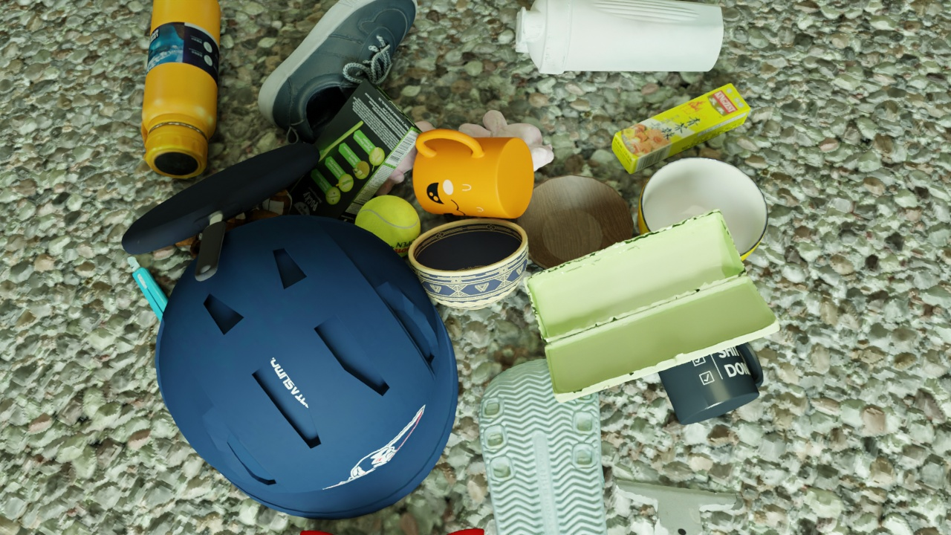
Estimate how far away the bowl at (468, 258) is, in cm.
65.1
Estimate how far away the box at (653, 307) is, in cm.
58.9
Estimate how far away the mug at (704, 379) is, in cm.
60.9
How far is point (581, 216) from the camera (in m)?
0.67
